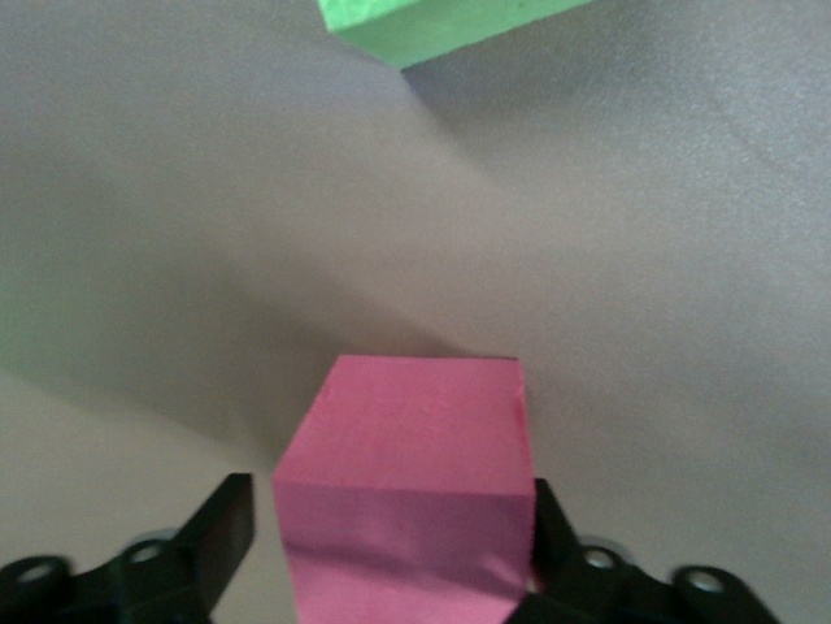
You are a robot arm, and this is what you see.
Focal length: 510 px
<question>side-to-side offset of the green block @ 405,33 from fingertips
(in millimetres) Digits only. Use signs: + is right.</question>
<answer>8</answer>
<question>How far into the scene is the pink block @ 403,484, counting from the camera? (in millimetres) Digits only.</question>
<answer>107</answer>
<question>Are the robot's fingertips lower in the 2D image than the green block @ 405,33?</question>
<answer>yes</answer>
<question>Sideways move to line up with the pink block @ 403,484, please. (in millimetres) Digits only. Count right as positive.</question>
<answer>7</answer>
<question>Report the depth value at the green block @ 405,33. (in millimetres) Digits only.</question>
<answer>92</answer>
